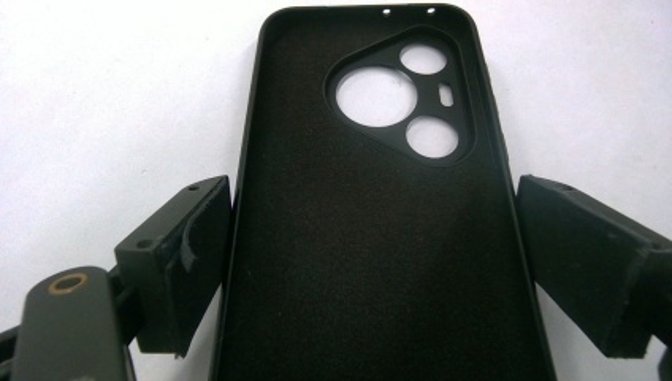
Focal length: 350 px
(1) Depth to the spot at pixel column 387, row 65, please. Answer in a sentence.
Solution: The spot at pixel column 387, row 65 has a depth from the camera of 12.9 cm.
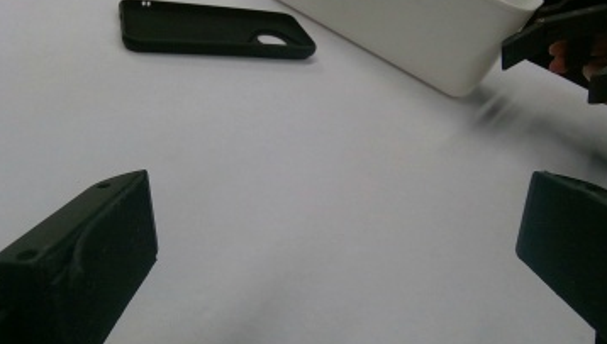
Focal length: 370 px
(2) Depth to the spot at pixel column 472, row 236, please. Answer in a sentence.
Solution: The spot at pixel column 472, row 236 has a depth from the camera of 23.3 cm.
